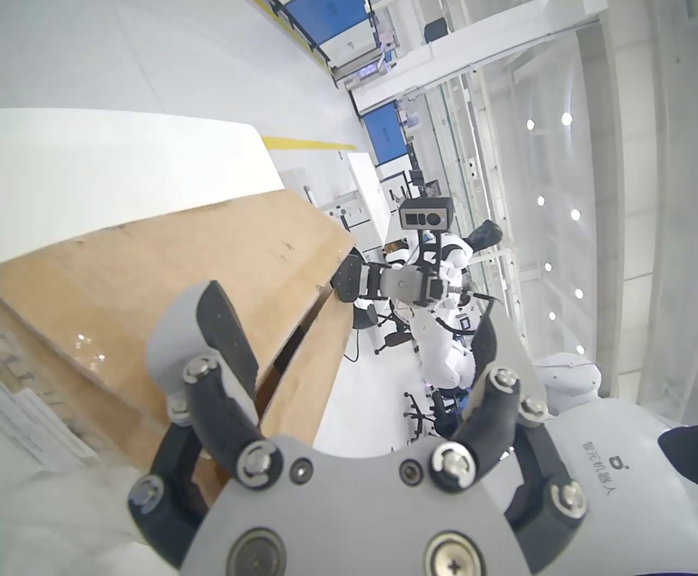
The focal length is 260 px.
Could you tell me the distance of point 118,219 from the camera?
0.942 feet

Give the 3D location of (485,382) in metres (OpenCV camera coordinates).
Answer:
(0.041, 0.030, 0.081)

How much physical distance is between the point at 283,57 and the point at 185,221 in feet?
11.971

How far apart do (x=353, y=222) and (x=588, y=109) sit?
487.8 cm

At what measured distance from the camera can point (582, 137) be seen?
4558 millimetres

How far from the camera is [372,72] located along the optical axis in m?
5.020

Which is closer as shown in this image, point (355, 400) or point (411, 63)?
point (355, 400)

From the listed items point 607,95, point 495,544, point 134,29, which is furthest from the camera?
point 607,95

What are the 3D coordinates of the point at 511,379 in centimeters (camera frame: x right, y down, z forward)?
(4.8, 2.9, 8.0)

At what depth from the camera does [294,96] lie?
2776mm

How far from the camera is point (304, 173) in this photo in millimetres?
2575

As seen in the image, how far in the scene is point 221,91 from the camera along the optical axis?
163.3 centimetres

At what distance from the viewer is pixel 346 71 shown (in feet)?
15.436

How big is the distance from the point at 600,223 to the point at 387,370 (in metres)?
5.346

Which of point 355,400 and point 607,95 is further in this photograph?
point 607,95

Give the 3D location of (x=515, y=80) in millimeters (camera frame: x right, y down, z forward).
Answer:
(3348, -4391, 5191)

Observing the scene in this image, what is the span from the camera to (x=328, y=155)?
11.113 ft

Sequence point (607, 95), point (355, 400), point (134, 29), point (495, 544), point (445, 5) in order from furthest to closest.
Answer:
point (445, 5) > point (607, 95) > point (355, 400) > point (134, 29) > point (495, 544)

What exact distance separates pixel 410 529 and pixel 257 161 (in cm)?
68.4

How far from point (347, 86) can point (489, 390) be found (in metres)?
6.609

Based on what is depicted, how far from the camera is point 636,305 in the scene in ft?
15.779

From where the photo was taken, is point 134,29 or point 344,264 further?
point 134,29

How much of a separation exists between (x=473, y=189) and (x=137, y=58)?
6.679 m
